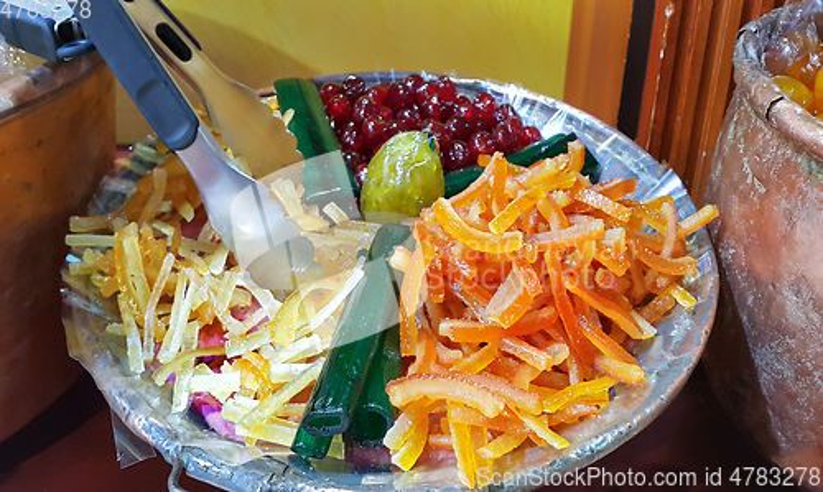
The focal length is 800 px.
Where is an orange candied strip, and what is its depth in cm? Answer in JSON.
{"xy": [463, 392], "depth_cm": 40.8}
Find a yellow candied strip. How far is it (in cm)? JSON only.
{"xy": [474, 234], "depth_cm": 44.1}
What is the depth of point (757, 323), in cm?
52.4
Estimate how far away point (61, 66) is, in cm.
49.8
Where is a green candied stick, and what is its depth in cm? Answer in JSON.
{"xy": [356, 339], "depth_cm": 44.8}
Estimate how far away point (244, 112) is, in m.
0.59
